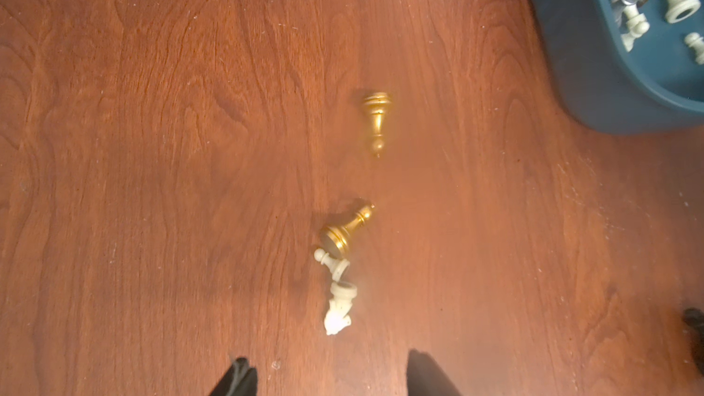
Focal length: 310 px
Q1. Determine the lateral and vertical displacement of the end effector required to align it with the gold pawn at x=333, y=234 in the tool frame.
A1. left by 0.1 inches, down by 1.3 inches

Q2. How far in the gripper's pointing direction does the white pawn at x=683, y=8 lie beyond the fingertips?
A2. 9.0 inches

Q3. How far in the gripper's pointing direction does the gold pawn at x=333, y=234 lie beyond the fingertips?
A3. 4.2 inches

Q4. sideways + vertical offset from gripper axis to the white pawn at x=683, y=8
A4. right by 11.2 inches, up by 3.6 inches

